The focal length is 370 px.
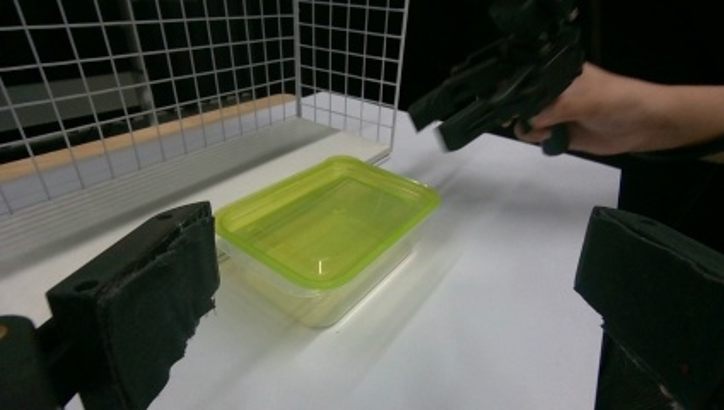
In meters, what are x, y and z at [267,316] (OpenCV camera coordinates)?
(-0.060, 0.072, 0.237)

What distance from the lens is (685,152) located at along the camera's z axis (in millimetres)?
326

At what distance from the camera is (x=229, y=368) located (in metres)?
0.205

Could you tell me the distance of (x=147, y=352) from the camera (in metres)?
0.065

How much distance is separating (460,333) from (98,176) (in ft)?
1.152

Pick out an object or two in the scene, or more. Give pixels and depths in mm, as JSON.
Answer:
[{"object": "container", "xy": [330, 224], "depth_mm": 287}]

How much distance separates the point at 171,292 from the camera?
0.237 feet

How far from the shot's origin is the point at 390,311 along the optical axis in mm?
249

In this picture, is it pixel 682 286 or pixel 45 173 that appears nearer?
pixel 682 286

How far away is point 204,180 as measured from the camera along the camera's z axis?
0.356 meters

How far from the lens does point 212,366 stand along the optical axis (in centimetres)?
20.5

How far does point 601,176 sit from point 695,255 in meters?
0.475

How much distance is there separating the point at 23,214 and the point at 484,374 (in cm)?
35.7

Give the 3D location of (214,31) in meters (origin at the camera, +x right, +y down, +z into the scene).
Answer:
(-0.183, -0.217, 0.461)

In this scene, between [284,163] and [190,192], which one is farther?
[284,163]

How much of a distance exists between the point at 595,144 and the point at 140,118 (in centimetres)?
48.5

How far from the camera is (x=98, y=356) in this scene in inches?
2.23
